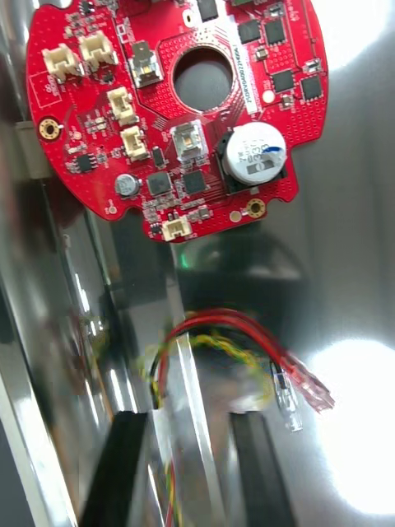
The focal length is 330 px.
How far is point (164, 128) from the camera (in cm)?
9.8
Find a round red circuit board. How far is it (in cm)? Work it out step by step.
Pixel: (176, 115)
Endpoints: (34, 121), (323, 121)
Size in the image = 323 - 34 = 289 px
Actual size ≈ 8.9 cm
Depth = focal length * actual size / size in the image = 330 * 8.9 / 289 = 10.2 cm
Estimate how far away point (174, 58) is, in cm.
9.5
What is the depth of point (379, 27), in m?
0.095
